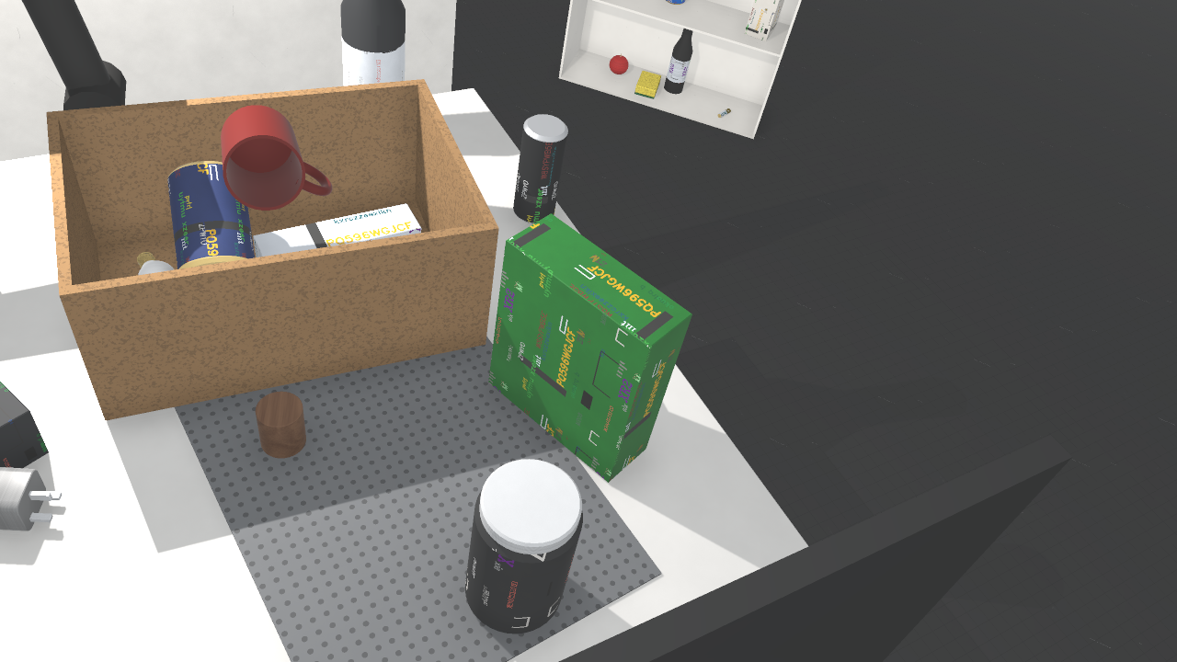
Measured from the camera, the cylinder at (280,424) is 847 millimetres away.
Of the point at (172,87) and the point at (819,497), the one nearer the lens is the point at (172,87).
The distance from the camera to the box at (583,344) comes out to 834 millimetres.
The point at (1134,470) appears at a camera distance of 2135 millimetres.
